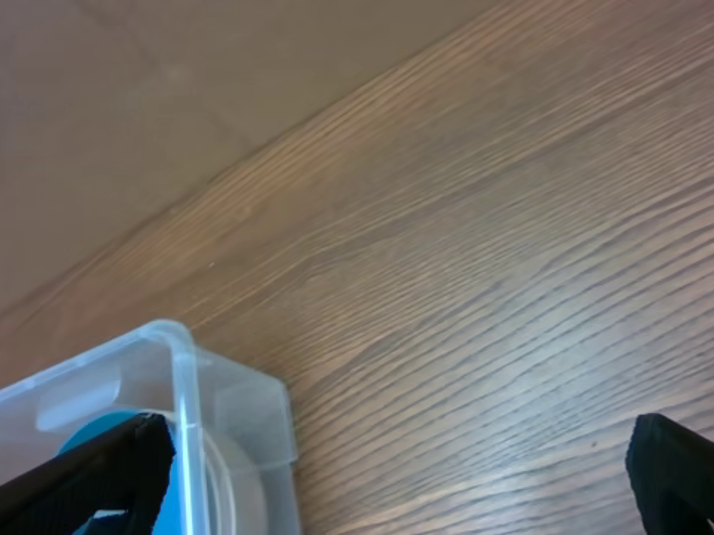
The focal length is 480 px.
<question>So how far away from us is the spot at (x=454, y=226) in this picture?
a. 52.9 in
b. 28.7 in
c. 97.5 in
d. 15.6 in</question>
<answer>d</answer>
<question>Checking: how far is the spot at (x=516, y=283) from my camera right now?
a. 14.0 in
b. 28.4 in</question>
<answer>a</answer>
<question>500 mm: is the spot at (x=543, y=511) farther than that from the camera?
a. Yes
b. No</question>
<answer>b</answer>
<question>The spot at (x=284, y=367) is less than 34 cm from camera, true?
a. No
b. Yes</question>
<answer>a</answer>
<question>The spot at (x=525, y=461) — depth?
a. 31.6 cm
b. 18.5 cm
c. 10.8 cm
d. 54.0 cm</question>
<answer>a</answer>
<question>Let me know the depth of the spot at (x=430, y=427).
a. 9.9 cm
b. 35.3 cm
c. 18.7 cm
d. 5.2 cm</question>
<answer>b</answer>
